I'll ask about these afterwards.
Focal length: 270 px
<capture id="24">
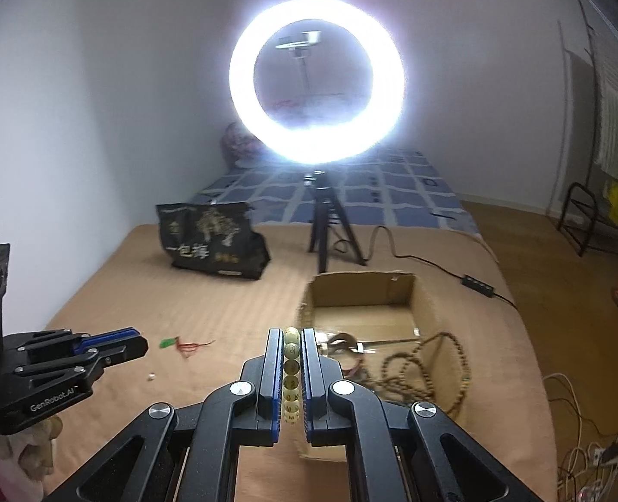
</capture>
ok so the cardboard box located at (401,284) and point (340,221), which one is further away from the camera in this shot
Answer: Point (340,221), it's more distant.
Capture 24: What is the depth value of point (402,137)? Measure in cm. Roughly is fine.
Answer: Close to 144 cm.
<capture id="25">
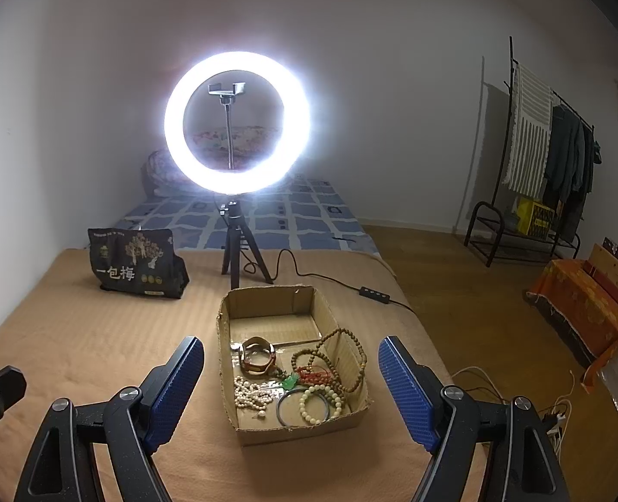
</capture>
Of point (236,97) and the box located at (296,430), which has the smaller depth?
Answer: the box located at (296,430)
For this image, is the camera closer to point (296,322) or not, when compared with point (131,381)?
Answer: No
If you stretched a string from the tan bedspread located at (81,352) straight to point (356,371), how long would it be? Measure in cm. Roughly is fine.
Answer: It comes to 47 cm.
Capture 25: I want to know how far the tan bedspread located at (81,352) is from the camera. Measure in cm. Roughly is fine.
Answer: Maybe 32 cm.
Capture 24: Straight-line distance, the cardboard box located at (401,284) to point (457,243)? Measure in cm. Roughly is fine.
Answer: Just about 28 cm.
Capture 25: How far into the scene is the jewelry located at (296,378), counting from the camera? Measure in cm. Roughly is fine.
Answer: Roughly 35 cm from the viewpoint.
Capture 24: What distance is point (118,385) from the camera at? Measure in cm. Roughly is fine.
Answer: It's about 29 cm away.
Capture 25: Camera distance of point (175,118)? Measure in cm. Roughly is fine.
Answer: Close to 39 cm.
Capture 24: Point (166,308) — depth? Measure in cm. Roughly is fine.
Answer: It's 43 cm away.
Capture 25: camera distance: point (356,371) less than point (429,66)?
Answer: Yes
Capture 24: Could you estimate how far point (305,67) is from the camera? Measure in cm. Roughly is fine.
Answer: Roughly 32 cm.
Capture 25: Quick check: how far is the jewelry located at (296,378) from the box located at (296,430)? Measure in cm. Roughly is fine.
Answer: It comes to 11 cm.
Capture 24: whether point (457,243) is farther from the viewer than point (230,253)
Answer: Yes
